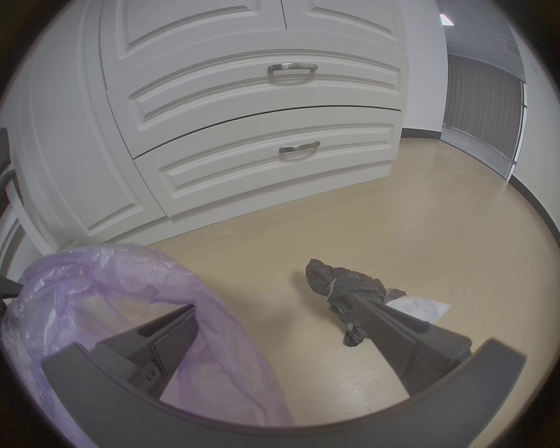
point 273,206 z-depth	0.469 m
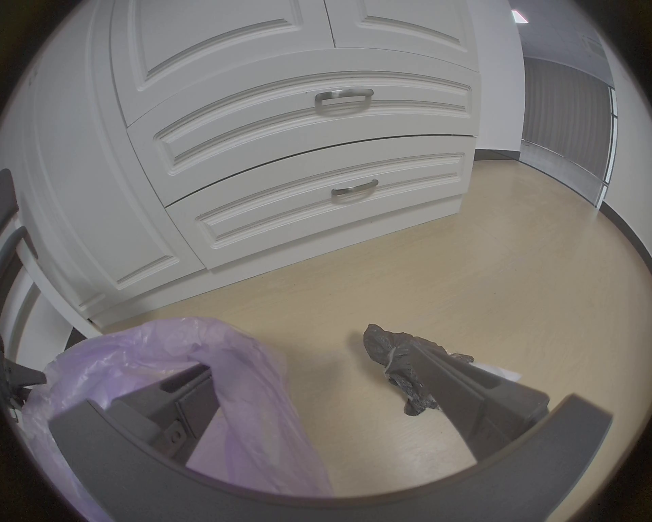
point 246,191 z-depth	0.313 m
